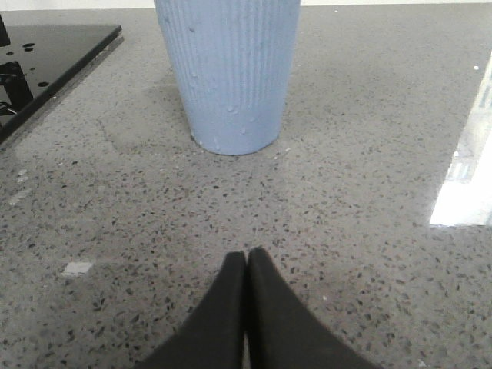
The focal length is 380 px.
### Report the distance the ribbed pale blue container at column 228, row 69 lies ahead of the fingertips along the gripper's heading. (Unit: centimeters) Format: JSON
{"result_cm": 9.0}

